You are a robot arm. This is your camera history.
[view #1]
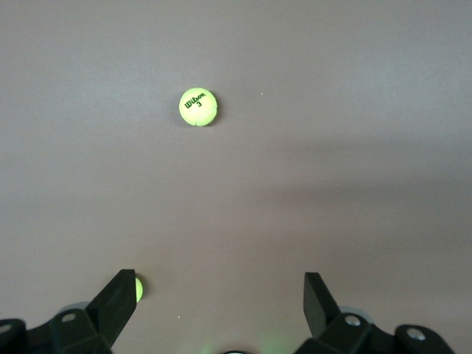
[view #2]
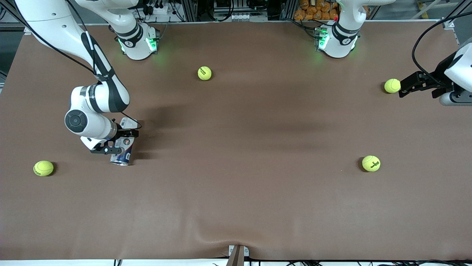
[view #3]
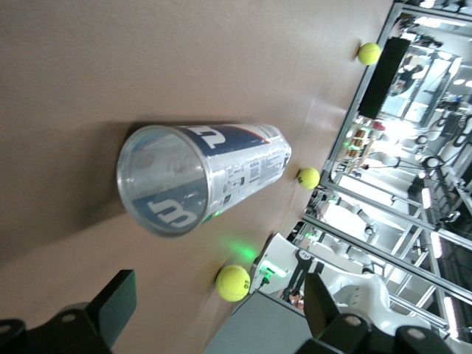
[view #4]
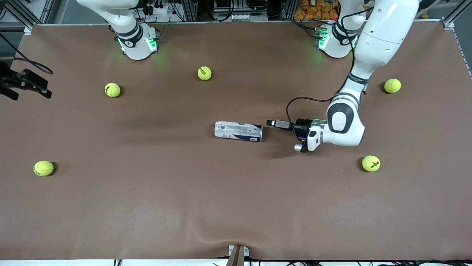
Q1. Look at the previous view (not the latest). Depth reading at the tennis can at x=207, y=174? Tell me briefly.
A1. 7.1 inches from the camera.

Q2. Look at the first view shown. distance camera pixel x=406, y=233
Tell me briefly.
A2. Approximately 24.2 inches.

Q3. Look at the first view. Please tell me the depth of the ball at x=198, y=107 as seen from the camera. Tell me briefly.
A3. About 19.5 inches from the camera.

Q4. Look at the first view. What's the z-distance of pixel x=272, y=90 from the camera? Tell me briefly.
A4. Approximately 21.7 inches.

